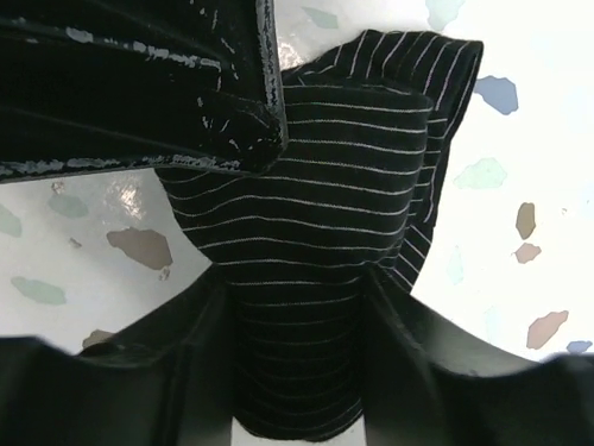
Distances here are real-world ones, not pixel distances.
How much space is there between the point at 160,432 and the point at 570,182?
0.17m

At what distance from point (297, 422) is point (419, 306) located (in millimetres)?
48

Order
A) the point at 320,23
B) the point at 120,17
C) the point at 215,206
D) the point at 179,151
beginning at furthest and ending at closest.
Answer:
the point at 320,23, the point at 215,206, the point at 179,151, the point at 120,17

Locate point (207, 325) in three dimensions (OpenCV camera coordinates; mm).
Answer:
(-17, 19, 89)

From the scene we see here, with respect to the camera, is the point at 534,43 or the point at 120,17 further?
the point at 534,43

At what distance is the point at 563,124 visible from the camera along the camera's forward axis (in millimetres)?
164

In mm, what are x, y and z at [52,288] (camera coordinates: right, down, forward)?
(-77, 20, 147)

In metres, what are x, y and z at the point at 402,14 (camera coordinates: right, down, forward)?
(0.033, -0.066, 0.145)

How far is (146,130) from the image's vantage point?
83 millimetres

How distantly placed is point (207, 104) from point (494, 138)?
0.368 ft

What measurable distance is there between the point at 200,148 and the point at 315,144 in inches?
1.08

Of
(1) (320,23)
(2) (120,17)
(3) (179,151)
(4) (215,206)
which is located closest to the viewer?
(2) (120,17)

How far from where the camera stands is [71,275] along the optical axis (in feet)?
0.48

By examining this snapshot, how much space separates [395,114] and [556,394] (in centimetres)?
8.0

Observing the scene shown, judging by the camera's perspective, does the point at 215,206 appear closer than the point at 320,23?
Yes

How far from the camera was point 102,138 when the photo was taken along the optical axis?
0.08m

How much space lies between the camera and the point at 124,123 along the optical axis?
0.257ft

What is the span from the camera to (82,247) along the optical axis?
146 mm

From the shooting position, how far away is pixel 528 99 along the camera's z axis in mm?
159

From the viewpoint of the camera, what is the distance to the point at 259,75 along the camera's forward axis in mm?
89

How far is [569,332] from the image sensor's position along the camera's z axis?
0.18 m

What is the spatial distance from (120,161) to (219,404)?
0.178 ft

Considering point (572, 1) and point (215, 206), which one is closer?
point (215, 206)
